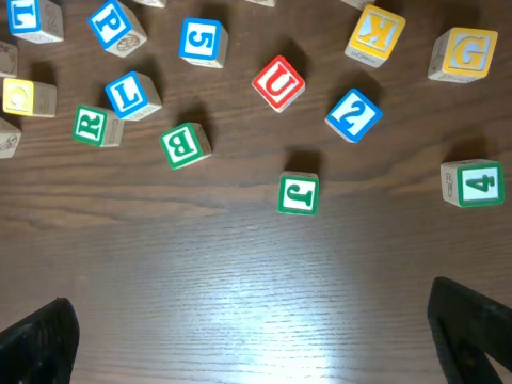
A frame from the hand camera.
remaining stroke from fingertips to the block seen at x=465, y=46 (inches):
7.2
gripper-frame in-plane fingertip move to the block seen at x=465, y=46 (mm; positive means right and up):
153, 63
